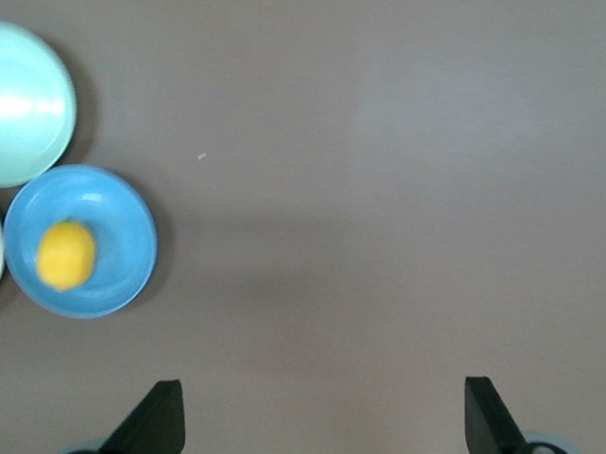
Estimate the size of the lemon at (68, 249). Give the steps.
Actual size ≈ 8.9 cm
Edges: (58, 291), (75, 221)
Size in the image = sqrt((75 - 58)^2 + (291 - 221)^2) = 72 px
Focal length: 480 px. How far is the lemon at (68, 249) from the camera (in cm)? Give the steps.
Distance from the camera = focal length * actual size / size in the image = 480 * 8.9 / 72 = 59.3 cm
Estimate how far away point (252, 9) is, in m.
0.596
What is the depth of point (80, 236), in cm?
58.6
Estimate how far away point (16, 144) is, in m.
0.614
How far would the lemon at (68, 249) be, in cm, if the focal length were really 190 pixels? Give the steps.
Distance from the camera = focal length * actual size / size in the image = 190 * 8.9 / 72 = 23.5 cm
